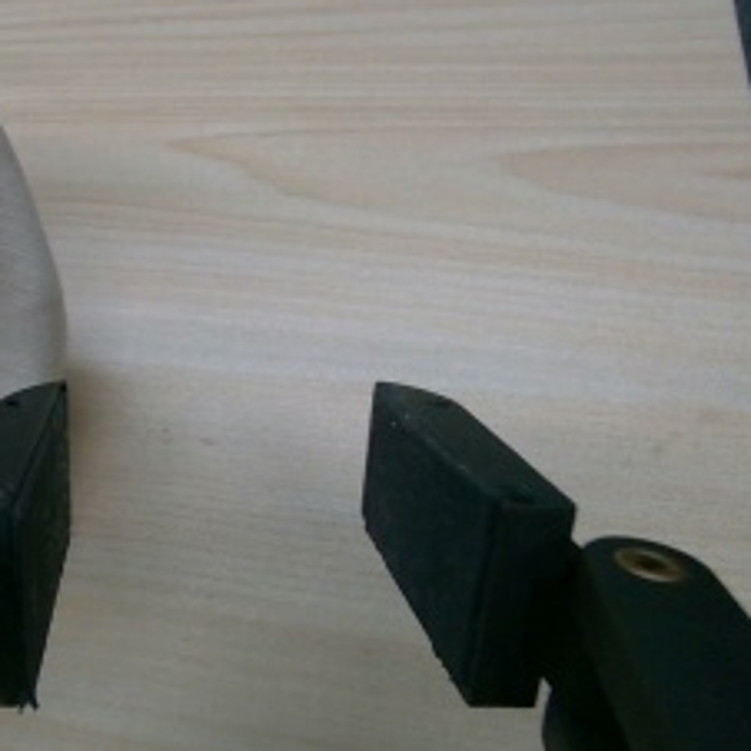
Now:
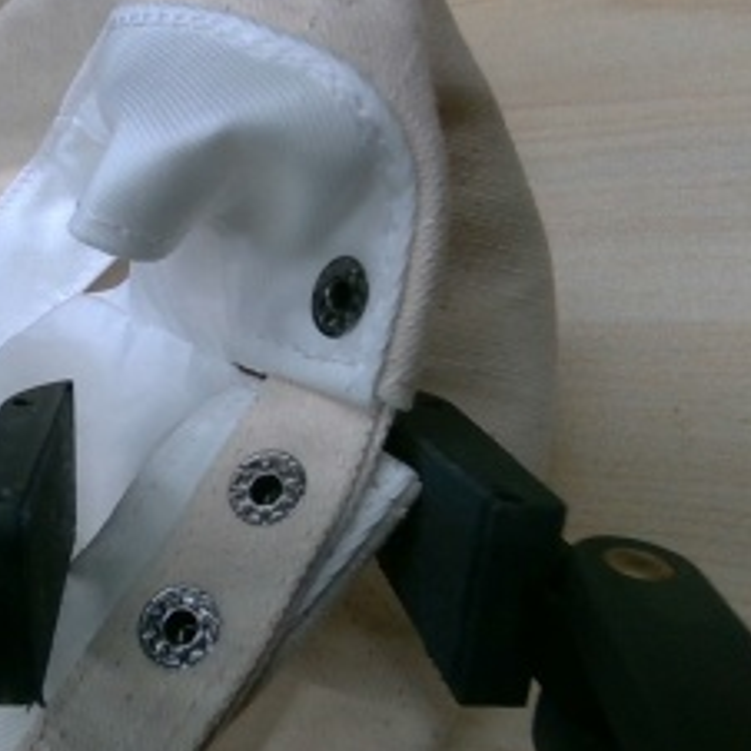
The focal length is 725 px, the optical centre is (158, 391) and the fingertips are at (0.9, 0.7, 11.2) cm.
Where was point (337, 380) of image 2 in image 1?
out of view
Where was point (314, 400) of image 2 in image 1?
out of view
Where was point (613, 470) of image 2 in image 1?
[117, 474]
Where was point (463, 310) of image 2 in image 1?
out of view
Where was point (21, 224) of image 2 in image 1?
out of view
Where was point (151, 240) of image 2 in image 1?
out of view
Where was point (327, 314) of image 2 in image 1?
out of view
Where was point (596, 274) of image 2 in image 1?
[130, 328]
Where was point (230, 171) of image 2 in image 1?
out of view
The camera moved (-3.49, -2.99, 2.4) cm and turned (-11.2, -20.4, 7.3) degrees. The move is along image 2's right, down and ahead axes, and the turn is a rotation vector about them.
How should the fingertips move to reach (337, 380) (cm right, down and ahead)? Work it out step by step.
Match in image 1: out of view, so can't triangulate
Depth by eye ≈ 8.9 cm
Right of the camera = (x - centre x) * depth / focal length = (337 - 158) * 8.9 / 725 = 2.2 cm
Down from the camera = (y - centre y) * depth / focal length = (380 - 391) * 8.9 / 725 = -0.1 cm
Offset = (right, down, depth) - fingertips = (2.2, -0.1, 8.9) - (0.9, 0.7, 11.2) = (1.3, -0.8, -2.3) cm
Is that point where the fingertips would close? maybe
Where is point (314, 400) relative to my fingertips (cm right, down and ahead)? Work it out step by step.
Match in image 1: out of view, so can't triangulate
Depth by eye ≈ 9.4 cm
Right of the camera = (x - centre x) * depth / focal length = (314 - 158) * 9.4 / 725 = 2.0 cm
Down from the camera = (y - centre y) * depth / focal length = (400 - 391) * 9.4 / 725 = 0.1 cm
Offset = (right, down, depth) - fingertips = (2.0, 0.1, 9.4) - (0.9, 0.7, 11.2) = (1.1, -0.6, -1.8) cm
Is that point where the fingertips would close? maybe
